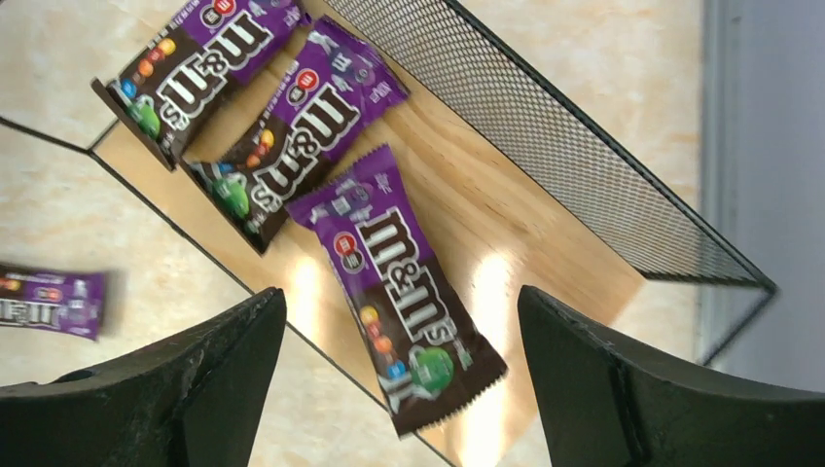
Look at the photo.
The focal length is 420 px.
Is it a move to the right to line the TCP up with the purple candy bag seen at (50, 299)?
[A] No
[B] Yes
A

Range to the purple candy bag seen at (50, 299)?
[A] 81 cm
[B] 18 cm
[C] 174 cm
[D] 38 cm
D

